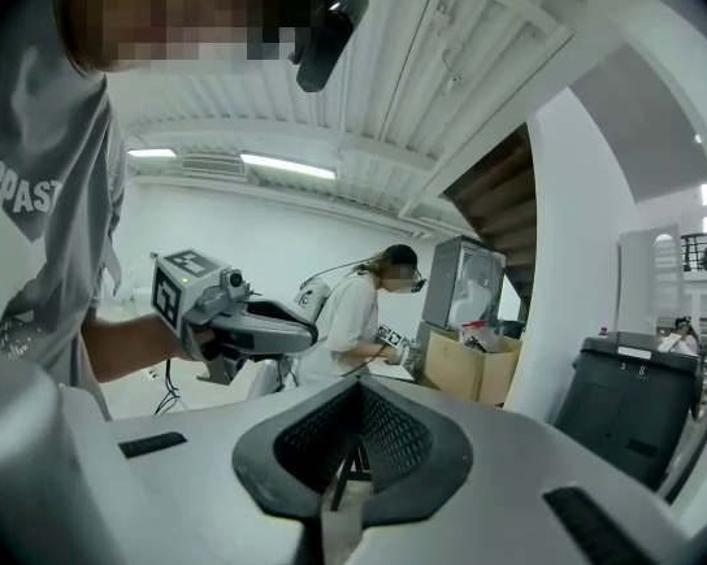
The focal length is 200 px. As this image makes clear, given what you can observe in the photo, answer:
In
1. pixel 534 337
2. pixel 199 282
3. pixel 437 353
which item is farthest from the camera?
pixel 437 353

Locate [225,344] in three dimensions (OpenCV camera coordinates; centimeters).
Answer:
(-14.9, 7.3, 20.1)

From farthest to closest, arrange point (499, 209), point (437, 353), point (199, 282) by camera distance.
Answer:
point (499, 209) → point (437, 353) → point (199, 282)

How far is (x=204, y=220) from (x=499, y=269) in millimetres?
4347

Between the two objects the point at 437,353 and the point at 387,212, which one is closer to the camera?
the point at 437,353

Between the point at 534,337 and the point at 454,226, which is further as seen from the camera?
the point at 454,226

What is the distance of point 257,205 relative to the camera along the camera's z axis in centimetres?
306.3

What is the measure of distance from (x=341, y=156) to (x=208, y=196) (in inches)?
110.70

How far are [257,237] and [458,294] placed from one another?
3.038 m

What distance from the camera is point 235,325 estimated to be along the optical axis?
189 mm

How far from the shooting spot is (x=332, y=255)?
319.0 cm

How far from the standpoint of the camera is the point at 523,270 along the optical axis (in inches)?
79.19

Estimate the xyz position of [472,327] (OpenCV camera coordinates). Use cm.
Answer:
(81.0, 31.5, 119.3)

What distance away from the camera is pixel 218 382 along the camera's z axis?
21.8 centimetres

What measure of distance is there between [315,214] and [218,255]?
1781 mm

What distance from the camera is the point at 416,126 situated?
1481mm

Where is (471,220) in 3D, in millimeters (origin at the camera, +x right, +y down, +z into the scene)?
(1497, -794, 2192)

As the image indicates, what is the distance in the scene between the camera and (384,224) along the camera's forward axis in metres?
3.083

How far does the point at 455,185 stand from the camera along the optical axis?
1.910m

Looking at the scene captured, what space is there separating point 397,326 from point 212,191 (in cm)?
407.8

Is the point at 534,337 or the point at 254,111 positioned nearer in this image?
the point at 534,337

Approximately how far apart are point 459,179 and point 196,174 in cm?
379.0

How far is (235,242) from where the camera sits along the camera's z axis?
9.813 feet
